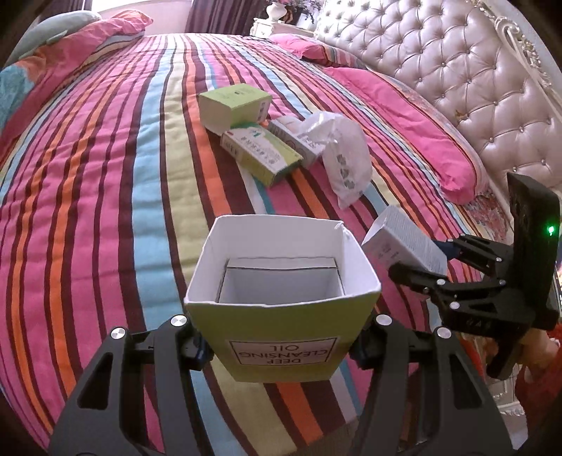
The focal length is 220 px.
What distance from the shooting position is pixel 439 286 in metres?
0.120

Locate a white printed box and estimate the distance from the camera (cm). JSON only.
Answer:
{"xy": [397, 242], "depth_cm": 14.9}

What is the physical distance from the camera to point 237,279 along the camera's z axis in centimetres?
9.5

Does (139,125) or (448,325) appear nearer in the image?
(448,325)

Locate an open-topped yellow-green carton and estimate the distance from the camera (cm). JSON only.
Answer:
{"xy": [281, 281], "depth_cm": 9.6}

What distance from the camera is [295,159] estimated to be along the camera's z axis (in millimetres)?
232

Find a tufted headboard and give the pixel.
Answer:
[457,70]

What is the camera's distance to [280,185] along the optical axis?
0.772ft

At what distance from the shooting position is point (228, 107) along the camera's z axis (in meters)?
0.214

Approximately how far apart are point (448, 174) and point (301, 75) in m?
0.520

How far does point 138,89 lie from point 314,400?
51.4 cm

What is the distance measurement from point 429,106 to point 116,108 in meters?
0.892

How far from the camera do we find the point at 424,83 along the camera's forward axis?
64.1 cm

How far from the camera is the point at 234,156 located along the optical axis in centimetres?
23.4

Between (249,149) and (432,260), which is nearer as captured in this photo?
(432,260)

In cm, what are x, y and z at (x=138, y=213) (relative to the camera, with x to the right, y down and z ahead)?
(-12.8, -1.4, 16.5)

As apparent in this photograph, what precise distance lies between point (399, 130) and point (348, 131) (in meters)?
0.455

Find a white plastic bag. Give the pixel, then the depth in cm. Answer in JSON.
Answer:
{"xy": [346, 158], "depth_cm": 22.0}

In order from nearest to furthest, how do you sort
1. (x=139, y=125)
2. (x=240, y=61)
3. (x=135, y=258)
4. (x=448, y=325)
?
(x=448, y=325)
(x=135, y=258)
(x=139, y=125)
(x=240, y=61)

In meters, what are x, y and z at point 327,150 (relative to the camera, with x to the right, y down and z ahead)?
(0.049, -0.082, 0.213)

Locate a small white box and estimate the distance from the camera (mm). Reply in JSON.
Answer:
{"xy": [297, 140], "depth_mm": 246}

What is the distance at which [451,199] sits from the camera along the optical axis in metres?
0.392
